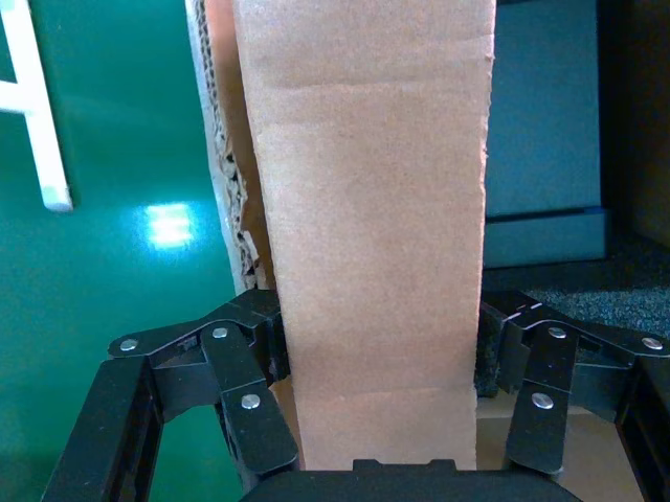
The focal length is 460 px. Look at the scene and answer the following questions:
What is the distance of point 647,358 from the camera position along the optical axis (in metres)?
0.10

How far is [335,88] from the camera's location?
10.5 cm

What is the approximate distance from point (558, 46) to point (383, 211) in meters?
0.35

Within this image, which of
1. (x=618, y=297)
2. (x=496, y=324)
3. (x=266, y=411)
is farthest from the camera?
(x=618, y=297)

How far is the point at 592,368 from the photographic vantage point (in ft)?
0.36

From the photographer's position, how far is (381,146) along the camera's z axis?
110mm

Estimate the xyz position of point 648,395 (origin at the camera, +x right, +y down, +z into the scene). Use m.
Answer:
(0.069, 0.032, 0.098)

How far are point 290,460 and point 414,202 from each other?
6.7cm

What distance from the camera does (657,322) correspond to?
1.009ft

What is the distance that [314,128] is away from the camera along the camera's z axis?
108 millimetres

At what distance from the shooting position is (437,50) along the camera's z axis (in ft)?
0.33

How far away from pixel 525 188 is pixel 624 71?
156 millimetres

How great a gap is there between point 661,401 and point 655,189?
1.226 feet

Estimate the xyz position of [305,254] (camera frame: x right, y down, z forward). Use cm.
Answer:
(-0.8, 0.1, 12.0)

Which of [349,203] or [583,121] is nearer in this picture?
[349,203]

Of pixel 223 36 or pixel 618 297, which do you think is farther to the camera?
pixel 618 297

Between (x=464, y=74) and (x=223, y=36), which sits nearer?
(x=464, y=74)

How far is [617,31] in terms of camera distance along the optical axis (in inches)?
16.74

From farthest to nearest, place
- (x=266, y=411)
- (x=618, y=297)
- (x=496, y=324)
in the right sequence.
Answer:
(x=618, y=297) → (x=496, y=324) → (x=266, y=411)

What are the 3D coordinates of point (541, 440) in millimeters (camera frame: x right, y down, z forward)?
(37, 34, 80)

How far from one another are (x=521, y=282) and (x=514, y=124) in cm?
13.9

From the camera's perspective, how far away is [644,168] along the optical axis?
403mm

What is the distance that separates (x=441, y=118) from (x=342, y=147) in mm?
24
